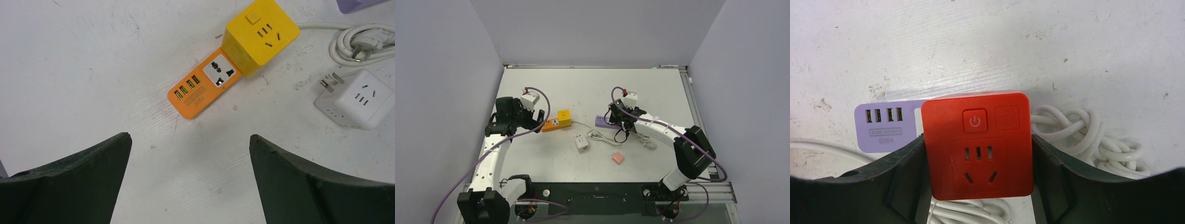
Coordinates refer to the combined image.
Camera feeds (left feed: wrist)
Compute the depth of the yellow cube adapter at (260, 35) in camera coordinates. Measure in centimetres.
It's roughly 21.0 centimetres from the lens.

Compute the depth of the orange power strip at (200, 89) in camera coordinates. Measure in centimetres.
It's roughly 27.3 centimetres from the lens.

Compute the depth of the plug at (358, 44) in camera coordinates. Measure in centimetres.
It's roughly 27.1 centimetres from the lens.

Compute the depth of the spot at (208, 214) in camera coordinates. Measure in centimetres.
It's roughly 30.3 centimetres from the lens.

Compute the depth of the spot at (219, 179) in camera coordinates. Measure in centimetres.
It's roughly 30.2 centimetres from the lens.

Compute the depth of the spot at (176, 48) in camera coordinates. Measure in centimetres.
It's roughly 30.5 centimetres from the lens.

